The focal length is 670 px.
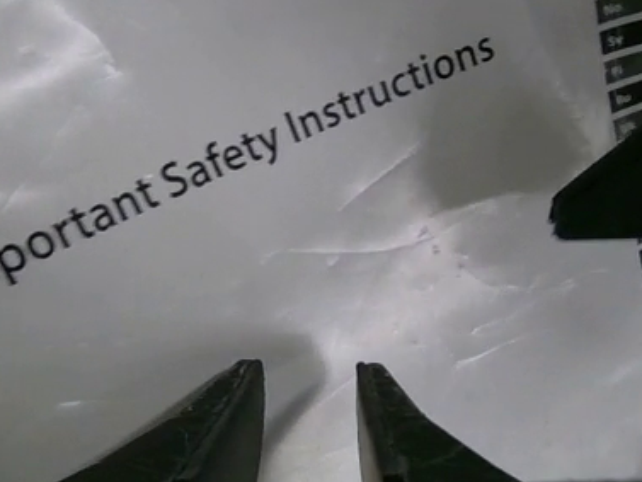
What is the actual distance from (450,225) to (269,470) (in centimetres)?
8.3

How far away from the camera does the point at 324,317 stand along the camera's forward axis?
0.542 feet

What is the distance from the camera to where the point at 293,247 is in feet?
0.53

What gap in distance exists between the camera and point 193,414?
0.350ft

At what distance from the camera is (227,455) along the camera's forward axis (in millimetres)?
103

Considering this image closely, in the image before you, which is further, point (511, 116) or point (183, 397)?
point (511, 116)

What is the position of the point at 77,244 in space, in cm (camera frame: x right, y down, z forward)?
(-5.0, 0.1, 13.8)

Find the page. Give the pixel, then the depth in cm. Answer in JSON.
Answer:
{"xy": [292, 191], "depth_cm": 16.4}

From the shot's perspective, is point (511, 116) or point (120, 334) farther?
point (511, 116)

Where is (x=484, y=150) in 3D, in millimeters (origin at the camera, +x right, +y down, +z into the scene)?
(47, -26, 195)

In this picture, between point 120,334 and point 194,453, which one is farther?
point 120,334

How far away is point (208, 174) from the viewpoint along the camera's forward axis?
15.4 centimetres

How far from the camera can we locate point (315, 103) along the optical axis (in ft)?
0.56

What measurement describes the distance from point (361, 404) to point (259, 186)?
0.06 meters

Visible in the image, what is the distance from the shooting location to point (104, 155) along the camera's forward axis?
143 mm

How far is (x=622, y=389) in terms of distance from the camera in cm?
21.8

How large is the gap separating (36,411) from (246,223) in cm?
6.1

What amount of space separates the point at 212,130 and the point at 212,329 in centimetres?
4.6
